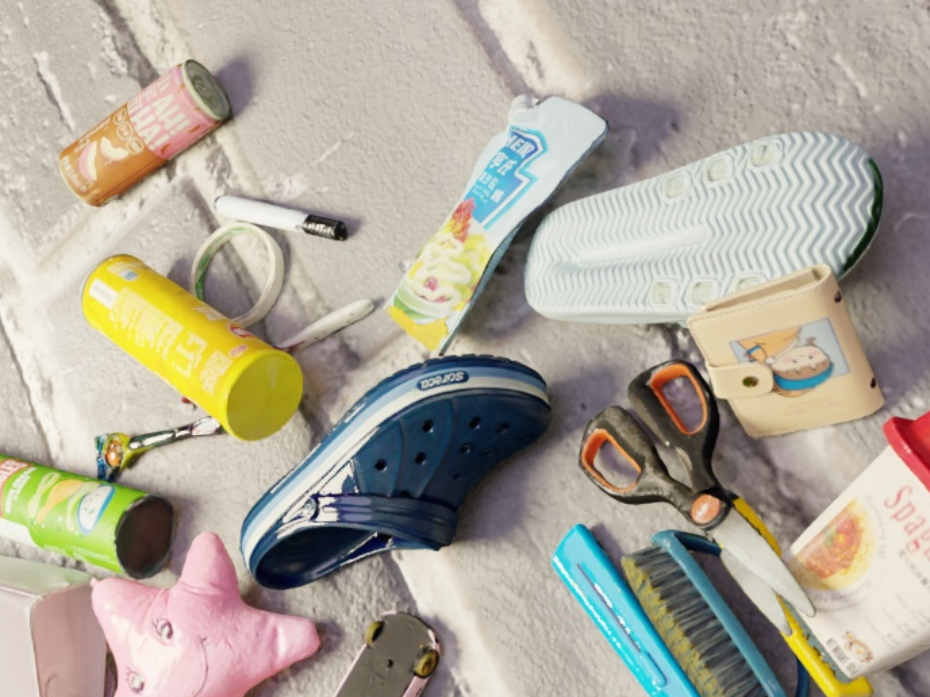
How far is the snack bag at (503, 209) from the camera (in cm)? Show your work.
Opposite edges: (575, 102), (405, 332)
Actual size parallel to the image plane: about 19.9 cm
Size in pixels = sqrt((575 - 405)^2 + (332 - 102)^2) = 286 px
Focal length: about 1240 px
Distance from the camera = focal length * actual size / size in pixels = 1240 * 19.9 / 286 = 86.3 cm
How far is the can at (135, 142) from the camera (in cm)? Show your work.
Opposite edges: (68, 186), (217, 80)
Actual size parallel to the image plane: about 15.3 cm
Size in pixels = sqrt((217 - 68)^2 + (186 - 80)^2) = 183 px
Distance from the camera = focal length * actual size / size in pixels = 1240 * 15.3 / 183 = 103.7 cm
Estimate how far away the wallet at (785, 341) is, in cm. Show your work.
Opposite edges: (754, 287), (811, 429)
Actual size parallel to the image plane: about 8.9 cm
Size in pixels = sqrt((811 - 754)^2 + (429 - 287)^2) = 153 px
Distance from the camera = focal length * actual size / size in pixels = 1240 * 8.9 / 153 = 72.1 cm
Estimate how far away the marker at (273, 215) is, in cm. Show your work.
Opposite edges: (213, 203), (348, 232)
Actual size parallel to the image plane: about 10.9 cm
Size in pixels = sqrt((348 - 213)^2 + (232 - 203)^2) = 138 px
Distance from the camera = focal length * actual size / size in pixels = 1240 * 10.9 / 138 = 97.9 cm
